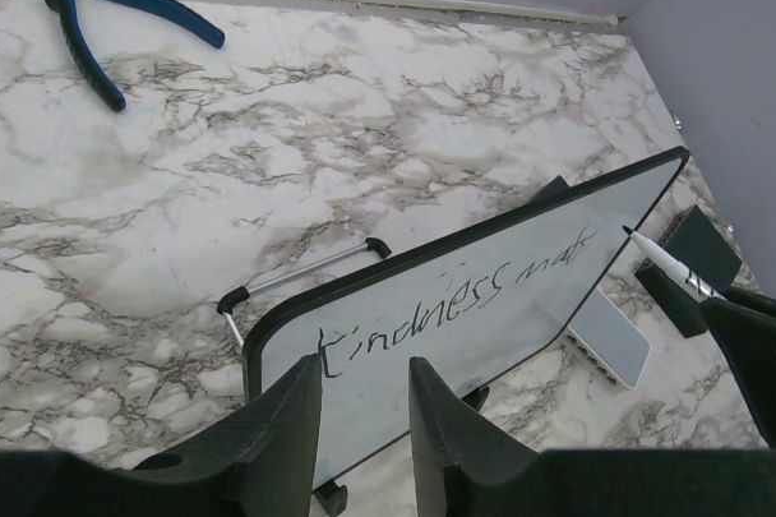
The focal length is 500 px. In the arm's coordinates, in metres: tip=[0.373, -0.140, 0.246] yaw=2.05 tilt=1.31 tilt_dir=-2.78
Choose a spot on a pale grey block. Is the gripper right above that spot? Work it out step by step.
Pale grey block: at (609, 337)
Going straight down, the gripper lands at: (239, 454)
Gap right in the image ~ 0.344 m
Gap up in the image ~ 0.127 m
Image right, in the arm's axes = (cos(yaw), sin(yaw)) = (cos(2.05), sin(2.05)) = (-0.461, 0.887)
Image up, in the arm's axes = (-sin(yaw), cos(yaw)) = (-0.887, -0.461)
Move = gap right * image right + gap up * image up = 0.344 * (-0.461, 0.887) + 0.127 * (-0.887, -0.461) = (-0.271, 0.247) m
Target = tip + move = (0.373, -0.140) + (-0.271, 0.247) = (0.102, 0.107) m
Length of the move = sqrt((-0.271)**2 + 0.247**2) = 0.367 m
Lined up (within 0.02 m)? 0.367 >= 0.02, so no
